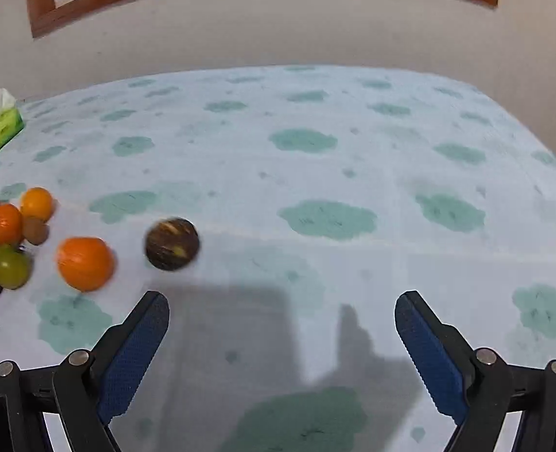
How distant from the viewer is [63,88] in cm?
80.2

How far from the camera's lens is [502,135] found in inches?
13.12

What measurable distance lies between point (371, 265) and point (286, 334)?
0.072 m

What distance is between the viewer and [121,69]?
0.756 m

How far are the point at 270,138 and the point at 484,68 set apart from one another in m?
0.748

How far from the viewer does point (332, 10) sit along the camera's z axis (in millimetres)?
602

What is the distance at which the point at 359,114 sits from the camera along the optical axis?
0.362 meters

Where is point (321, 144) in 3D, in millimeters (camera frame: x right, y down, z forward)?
(45, -85, 304)

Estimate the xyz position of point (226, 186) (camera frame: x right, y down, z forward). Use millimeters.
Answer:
(-45, -34, 255)

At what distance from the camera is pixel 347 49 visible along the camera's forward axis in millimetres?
664

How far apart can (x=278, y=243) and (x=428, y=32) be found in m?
0.754

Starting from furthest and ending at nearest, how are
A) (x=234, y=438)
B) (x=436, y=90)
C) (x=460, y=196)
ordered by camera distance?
(x=436, y=90) > (x=460, y=196) > (x=234, y=438)

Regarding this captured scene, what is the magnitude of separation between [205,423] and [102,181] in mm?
255

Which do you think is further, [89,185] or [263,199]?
[89,185]

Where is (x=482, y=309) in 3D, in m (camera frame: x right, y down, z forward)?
(0.130, 0.055, 0.153)

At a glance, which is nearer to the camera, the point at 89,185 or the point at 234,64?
the point at 89,185

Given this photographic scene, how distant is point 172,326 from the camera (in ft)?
0.524

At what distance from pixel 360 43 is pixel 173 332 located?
2.534 ft

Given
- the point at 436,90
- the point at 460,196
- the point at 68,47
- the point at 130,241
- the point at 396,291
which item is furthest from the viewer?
the point at 68,47

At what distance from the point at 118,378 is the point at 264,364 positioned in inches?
3.49

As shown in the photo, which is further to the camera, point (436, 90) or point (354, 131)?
point (436, 90)

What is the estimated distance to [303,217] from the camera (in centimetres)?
22.3

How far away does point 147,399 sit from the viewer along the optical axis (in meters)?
0.126
